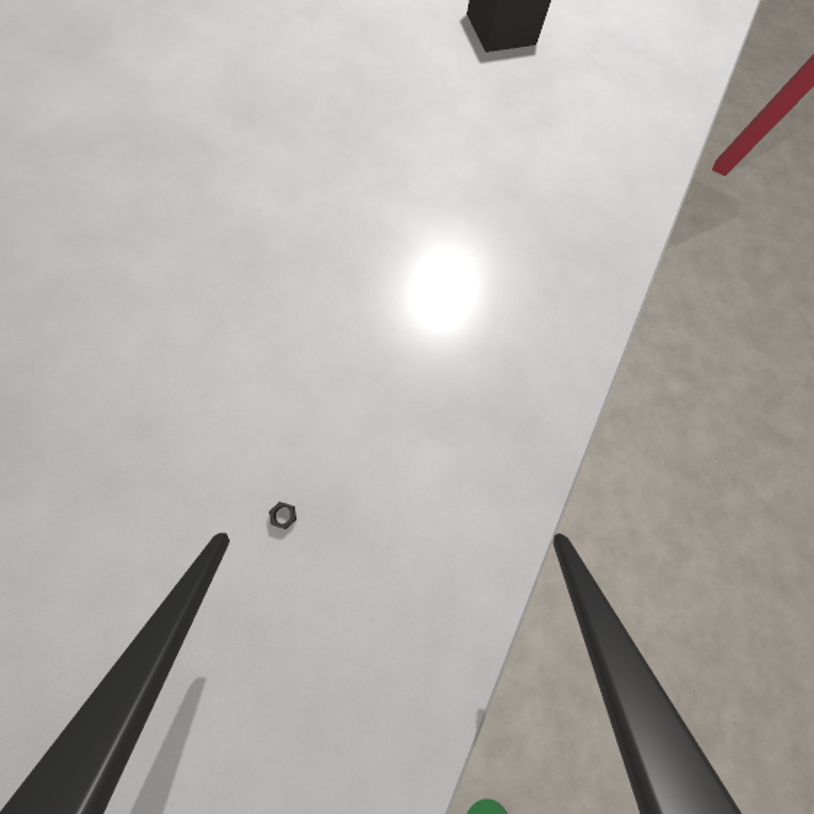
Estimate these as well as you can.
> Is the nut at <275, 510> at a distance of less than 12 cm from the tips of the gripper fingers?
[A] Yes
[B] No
[A]
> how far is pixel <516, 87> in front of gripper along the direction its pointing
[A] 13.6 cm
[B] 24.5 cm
[B]
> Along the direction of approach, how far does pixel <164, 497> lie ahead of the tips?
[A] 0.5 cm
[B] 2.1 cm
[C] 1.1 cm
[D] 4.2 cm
[D]
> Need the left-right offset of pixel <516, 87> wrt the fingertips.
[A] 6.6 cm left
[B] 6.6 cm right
[B]
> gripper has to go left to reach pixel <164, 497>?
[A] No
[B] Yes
[B]
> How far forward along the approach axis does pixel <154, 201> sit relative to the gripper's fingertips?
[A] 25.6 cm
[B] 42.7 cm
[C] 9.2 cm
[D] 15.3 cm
[D]
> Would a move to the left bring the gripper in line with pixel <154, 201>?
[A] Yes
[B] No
[A]
